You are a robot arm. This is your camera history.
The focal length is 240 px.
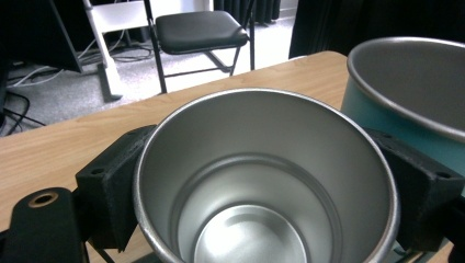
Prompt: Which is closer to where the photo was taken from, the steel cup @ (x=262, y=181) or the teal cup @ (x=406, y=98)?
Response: the steel cup

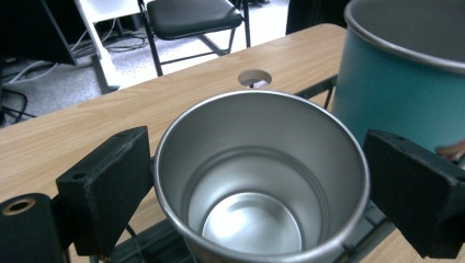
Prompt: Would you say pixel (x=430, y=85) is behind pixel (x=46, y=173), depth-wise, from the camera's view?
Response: no

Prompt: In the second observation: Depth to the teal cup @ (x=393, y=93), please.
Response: roughly 9.7 centimetres

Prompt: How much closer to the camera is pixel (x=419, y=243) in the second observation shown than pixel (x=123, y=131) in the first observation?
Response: 23.2 centimetres

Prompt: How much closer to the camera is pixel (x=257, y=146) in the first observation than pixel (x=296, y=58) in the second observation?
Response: 28.8 centimetres

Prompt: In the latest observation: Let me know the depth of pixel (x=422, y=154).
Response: roughly 6.9 centimetres

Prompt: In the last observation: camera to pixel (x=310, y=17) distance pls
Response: roughly 128.4 centimetres

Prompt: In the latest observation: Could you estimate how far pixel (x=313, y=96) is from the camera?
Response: roughly 16.9 centimetres

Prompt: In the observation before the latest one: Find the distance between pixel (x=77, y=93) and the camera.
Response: roughly 142.4 centimetres

